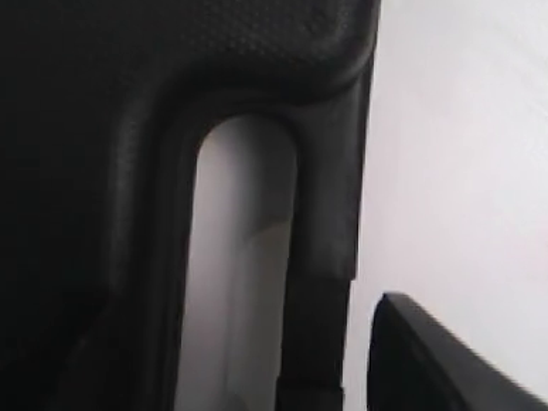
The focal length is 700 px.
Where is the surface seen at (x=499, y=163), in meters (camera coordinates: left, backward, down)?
(-0.056, -0.176, -0.010)

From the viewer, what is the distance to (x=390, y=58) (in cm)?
17.5

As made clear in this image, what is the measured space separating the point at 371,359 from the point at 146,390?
43 mm

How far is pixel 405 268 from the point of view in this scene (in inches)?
7.02

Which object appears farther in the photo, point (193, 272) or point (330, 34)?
point (193, 272)

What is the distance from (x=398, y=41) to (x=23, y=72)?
0.093 metres

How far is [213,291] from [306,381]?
43mm

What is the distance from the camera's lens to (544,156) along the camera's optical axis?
176 mm

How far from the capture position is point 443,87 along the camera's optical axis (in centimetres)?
17.5

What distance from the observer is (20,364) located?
88 mm

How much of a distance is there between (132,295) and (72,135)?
0.103 ft

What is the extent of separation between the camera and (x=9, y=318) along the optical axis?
0.128 meters

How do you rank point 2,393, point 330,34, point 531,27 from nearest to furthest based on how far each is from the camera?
point 2,393, point 330,34, point 531,27

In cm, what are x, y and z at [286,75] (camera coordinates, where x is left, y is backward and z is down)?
(-0.2, -12.5, -2.3)

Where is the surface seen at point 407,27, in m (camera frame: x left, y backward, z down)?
(-0.033, -0.175, -0.044)

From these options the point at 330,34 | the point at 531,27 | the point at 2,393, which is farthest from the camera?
the point at 531,27

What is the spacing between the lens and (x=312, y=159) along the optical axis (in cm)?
14.0

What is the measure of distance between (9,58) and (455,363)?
9.1 centimetres

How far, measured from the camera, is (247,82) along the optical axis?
0.126 metres

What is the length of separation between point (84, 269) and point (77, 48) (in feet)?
0.131

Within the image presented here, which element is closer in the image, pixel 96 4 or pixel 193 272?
pixel 96 4

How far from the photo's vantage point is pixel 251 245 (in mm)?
177

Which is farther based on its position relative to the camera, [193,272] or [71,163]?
[193,272]
